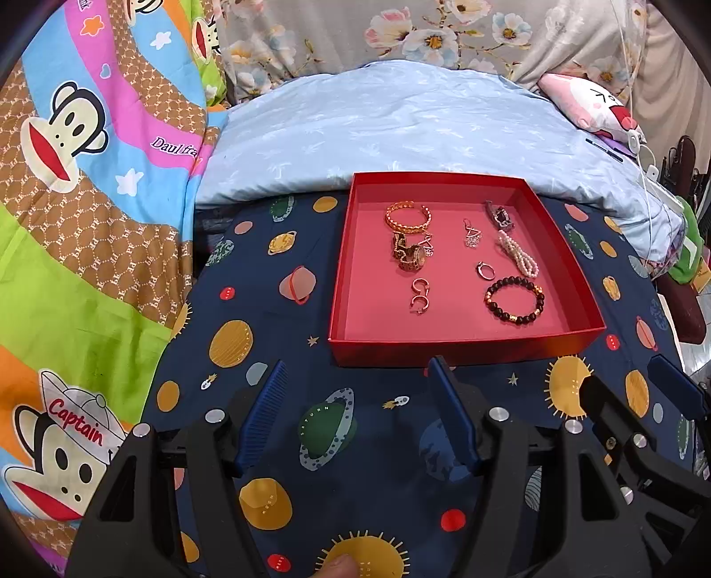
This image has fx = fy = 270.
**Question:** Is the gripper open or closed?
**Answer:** It is open.

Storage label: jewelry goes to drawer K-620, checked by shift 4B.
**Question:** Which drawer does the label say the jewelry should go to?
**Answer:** The jewelry should go to drawer K-620.

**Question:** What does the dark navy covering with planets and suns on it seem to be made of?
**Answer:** It seems to be made of fabric.

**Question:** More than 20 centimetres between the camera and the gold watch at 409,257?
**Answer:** yes

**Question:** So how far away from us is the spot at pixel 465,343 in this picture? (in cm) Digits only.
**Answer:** 18.2

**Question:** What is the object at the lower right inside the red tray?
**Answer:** A black beaded bracelet

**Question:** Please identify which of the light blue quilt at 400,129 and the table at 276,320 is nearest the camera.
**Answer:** table

